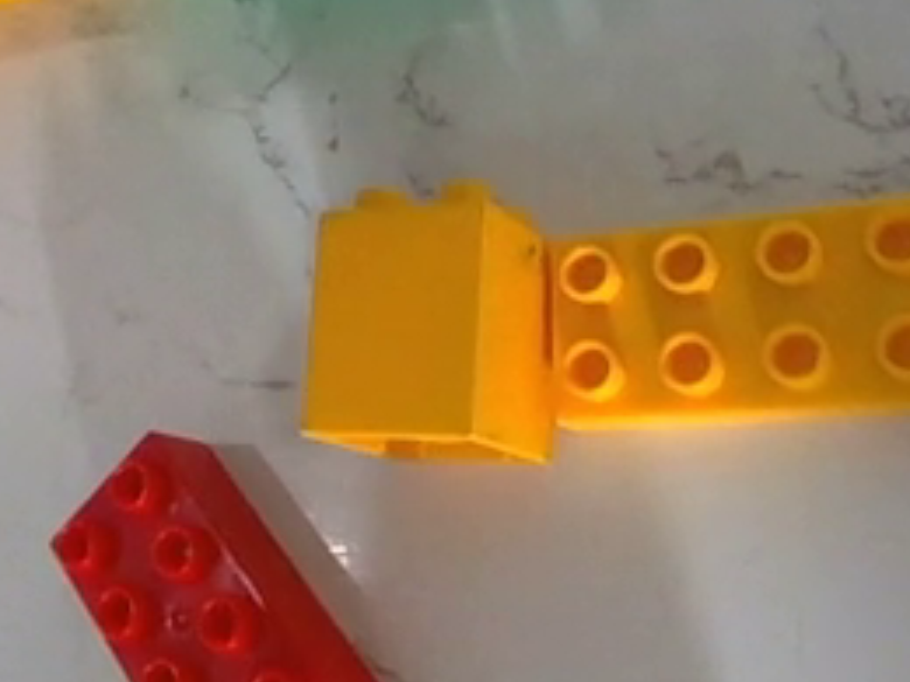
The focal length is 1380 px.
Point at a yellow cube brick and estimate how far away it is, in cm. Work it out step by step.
Location: (432, 330)
Endpoints: (313, 323), (547, 323)
Span in the image = 547 − 313 = 234 px
True span ≈ 3.9 cm
Distance = focal length × true span / span in the image = 1380 × 3.9 / 234 = 23.0 cm
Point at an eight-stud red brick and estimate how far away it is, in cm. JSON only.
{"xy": [222, 627], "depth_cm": 23.6}
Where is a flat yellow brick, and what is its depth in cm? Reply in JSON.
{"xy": [771, 302], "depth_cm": 21.1}
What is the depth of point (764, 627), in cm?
20.8
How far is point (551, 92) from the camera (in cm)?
25.5
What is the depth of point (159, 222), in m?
0.299
